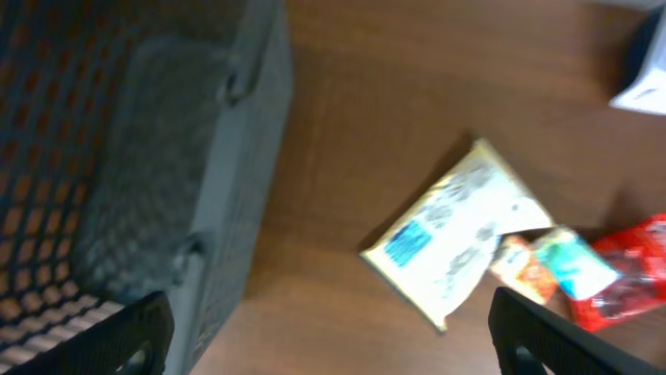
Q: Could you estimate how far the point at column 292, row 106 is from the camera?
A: 47.6 cm
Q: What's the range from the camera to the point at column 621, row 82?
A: 45.5 cm
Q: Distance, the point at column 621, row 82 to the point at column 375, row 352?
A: 49.3 cm
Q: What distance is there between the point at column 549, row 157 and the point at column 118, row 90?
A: 59.2 cm
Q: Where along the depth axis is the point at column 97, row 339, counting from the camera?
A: 6.7 cm
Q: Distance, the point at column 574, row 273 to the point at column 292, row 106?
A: 40.3 cm
